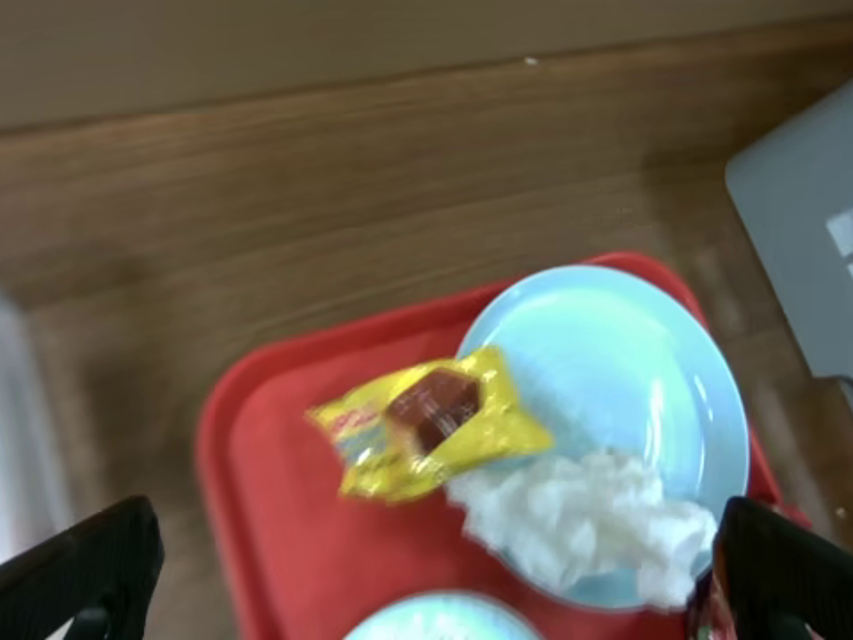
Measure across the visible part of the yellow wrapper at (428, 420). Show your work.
Actual size: about 4.9 cm
Edge pixels: (409, 368), (449, 477)
Size in pixels = sqrt((449 - 409)^2 + (477 - 368)^2) = 116 px
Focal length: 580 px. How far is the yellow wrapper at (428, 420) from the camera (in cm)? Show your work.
Depth = focal length * actual size / size in pixels = 580 * 4.9 / 116 = 24.5 cm
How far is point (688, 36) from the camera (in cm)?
44.9
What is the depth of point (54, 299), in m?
0.282
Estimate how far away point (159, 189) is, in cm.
31.0
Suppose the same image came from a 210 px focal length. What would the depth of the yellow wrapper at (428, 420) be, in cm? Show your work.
Depth = focal length * actual size / size in pixels = 210 * 4.9 / 116 = 8.9 cm
